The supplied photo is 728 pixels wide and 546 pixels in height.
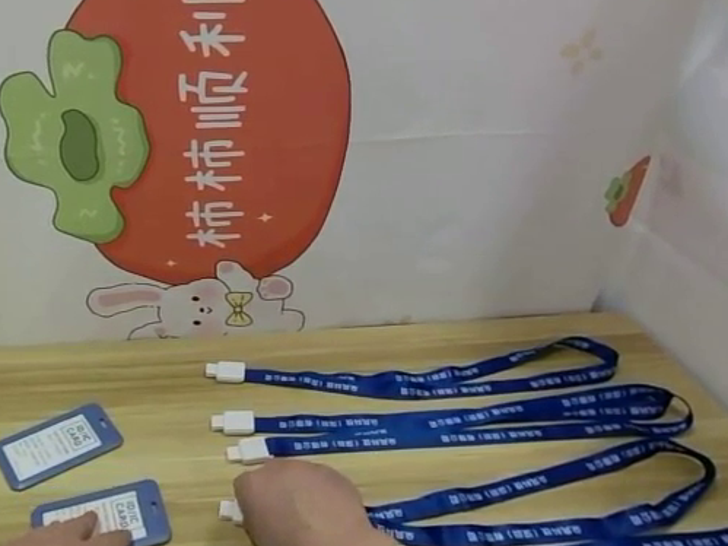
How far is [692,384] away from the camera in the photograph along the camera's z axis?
0.79 m

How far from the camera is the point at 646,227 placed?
0.85 meters

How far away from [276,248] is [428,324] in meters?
0.24

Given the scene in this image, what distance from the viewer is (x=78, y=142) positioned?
1.984 feet

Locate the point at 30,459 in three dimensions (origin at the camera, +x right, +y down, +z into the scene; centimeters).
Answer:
(-30.4, 19.3, 60.3)

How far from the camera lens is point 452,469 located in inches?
26.26

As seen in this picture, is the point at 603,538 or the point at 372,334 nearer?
the point at 603,538

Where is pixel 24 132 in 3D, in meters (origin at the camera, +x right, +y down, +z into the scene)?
(-0.312, -0.143, 0.583)

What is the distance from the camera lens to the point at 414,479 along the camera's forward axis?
2.135 ft

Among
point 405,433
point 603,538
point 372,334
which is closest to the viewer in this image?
point 603,538

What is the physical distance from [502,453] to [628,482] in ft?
0.34

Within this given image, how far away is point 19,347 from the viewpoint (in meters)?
0.72

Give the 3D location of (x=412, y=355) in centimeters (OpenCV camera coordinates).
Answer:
(5.1, 10.2, 80.3)

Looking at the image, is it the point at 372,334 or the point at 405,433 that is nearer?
the point at 405,433

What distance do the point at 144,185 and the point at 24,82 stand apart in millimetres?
157

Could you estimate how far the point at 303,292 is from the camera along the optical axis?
78.8 centimetres

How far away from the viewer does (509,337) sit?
2.807ft

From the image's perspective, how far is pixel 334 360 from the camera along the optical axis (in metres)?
0.78

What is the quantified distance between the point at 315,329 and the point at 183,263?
19.4 centimetres

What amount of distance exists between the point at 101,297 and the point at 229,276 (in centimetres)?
14.4

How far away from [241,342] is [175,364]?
83 mm

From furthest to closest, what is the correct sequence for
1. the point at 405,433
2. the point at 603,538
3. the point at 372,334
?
the point at 372,334 > the point at 405,433 > the point at 603,538
